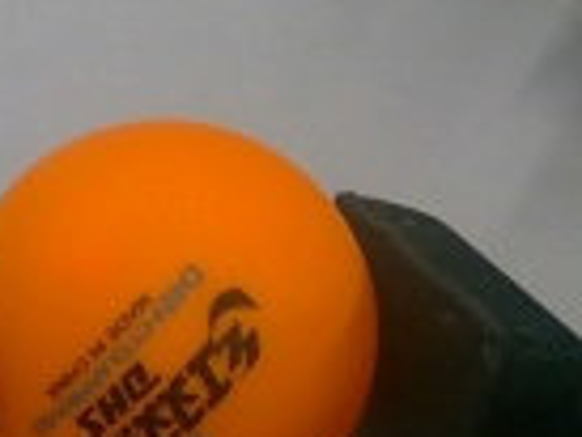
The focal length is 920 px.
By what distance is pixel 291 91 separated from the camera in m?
0.271

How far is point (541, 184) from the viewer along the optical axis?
0.281 metres

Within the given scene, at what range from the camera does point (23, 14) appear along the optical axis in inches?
10.01

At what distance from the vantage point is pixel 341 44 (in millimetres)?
287

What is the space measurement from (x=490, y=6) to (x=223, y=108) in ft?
0.337

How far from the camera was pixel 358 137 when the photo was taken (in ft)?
0.883

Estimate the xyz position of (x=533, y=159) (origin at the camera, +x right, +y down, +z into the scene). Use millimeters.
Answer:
(65, -16, 285)

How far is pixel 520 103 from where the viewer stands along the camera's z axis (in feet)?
0.971

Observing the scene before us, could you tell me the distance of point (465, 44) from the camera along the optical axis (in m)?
0.302

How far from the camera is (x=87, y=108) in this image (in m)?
0.244

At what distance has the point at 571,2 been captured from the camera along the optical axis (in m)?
0.327

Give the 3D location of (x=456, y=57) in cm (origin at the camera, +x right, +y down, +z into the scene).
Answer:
(4.7, -4.8, 29.8)

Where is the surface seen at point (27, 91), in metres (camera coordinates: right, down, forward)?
(-0.070, -0.035, 0.241)
